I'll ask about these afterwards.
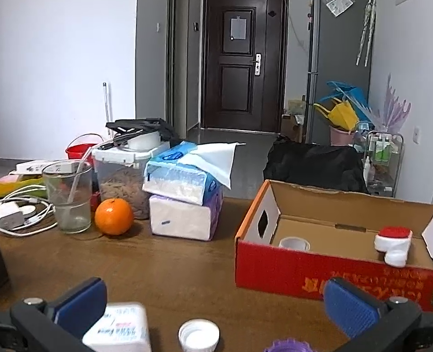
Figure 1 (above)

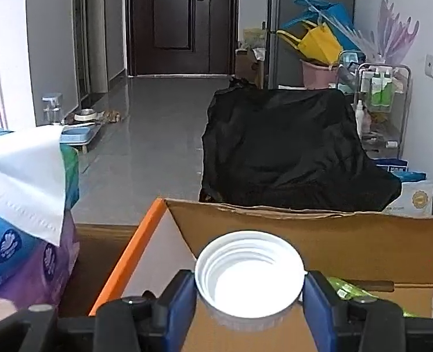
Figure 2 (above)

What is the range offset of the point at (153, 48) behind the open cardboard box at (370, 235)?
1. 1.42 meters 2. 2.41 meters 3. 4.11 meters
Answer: 3.
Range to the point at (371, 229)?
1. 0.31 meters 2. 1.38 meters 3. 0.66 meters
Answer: 1.
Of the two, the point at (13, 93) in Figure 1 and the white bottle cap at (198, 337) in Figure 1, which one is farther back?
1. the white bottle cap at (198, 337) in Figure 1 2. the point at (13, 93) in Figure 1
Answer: 2.
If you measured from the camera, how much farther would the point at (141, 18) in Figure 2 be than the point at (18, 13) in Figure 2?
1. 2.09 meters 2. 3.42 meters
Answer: 1.
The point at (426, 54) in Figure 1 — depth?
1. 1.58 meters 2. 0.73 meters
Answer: 1.
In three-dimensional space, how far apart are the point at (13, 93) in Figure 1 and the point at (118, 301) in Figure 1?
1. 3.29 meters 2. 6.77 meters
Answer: 1.
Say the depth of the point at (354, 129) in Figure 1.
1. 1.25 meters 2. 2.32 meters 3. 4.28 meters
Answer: 2.
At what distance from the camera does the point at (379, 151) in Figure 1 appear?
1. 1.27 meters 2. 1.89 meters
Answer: 2.
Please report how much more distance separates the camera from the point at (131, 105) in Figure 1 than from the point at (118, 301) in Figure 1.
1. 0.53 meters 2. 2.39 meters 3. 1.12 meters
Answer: 2.
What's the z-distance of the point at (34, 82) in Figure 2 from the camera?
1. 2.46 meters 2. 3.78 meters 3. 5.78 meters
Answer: 1.
